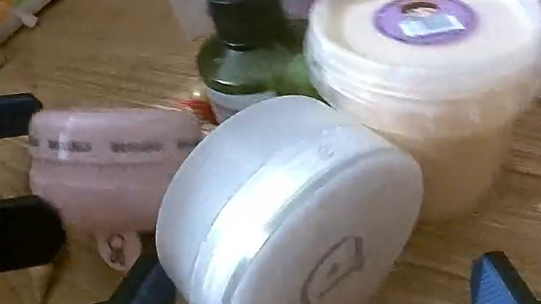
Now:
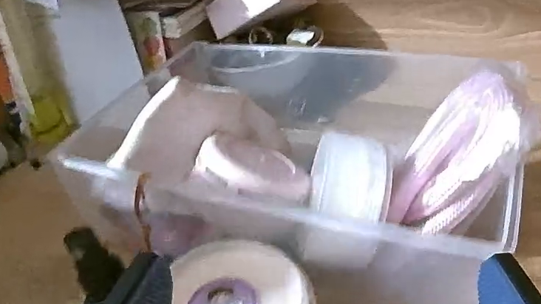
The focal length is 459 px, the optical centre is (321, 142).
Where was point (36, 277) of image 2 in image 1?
[104, 84]
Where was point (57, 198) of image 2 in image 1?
[128, 10]
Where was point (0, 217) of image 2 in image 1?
[56, 40]
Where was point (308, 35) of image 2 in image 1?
out of view
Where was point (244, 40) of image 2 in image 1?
out of view
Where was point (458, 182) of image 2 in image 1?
out of view
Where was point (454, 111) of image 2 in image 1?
out of view
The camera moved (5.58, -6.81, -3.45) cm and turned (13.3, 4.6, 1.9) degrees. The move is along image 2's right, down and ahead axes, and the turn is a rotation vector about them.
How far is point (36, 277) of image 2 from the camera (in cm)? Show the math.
Same point in image 1: (104, 84)
Lens distortion: too large to triangulate
Estimated depth ≈ 26.6 cm
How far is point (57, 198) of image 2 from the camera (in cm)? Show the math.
Same point in image 1: (128, 10)
Lens distortion: too large to triangulate
Estimated depth ≈ 34.0 cm
